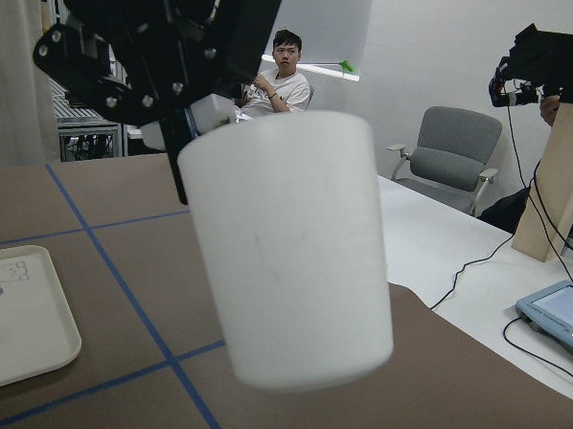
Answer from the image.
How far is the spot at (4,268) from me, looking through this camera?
Approximately 69.5cm.
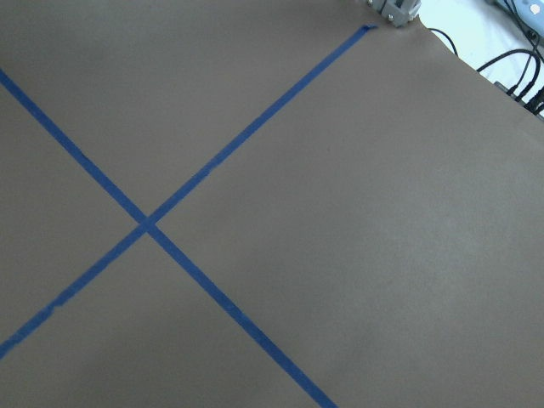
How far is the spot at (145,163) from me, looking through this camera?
Approximately 39.0cm.
